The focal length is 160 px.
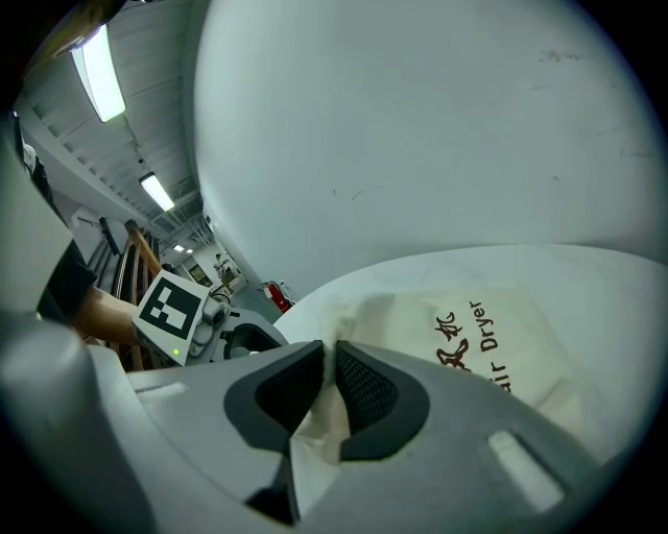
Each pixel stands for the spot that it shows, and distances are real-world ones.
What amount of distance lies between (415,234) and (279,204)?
618 mm

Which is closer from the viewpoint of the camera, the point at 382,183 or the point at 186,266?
the point at 382,183

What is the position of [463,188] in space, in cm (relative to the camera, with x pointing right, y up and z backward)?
(24.9, 14.6, -23.2)

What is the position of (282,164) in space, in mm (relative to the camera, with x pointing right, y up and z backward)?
(-189, 378, -521)

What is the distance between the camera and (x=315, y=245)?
0.72 m

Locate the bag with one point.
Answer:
(491, 344)

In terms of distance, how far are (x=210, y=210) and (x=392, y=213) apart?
9.780 feet

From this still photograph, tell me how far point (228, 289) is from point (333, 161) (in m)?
4.74

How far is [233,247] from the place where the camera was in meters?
2.53

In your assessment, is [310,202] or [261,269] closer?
[310,202]

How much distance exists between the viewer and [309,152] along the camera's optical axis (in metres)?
0.42

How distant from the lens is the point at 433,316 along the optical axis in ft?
0.73

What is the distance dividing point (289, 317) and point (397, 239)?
363mm

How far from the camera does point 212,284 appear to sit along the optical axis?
12.749 ft

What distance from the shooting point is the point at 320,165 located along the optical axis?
16.62 inches

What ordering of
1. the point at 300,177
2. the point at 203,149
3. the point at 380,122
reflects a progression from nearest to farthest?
the point at 380,122
the point at 300,177
the point at 203,149

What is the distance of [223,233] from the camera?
2434 millimetres

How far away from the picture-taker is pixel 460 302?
0.21m
